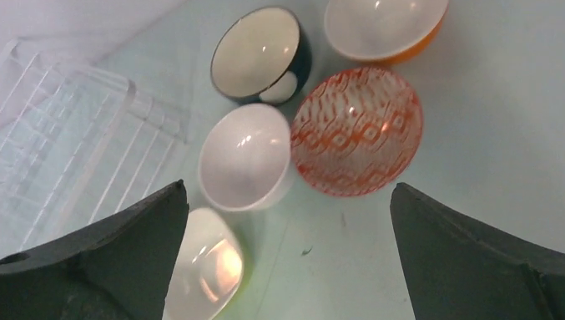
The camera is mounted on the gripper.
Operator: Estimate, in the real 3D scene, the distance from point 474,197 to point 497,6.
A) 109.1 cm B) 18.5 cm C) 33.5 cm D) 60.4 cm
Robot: B)
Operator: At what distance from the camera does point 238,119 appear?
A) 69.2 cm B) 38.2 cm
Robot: B)
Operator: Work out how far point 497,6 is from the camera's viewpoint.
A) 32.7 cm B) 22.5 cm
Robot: A)
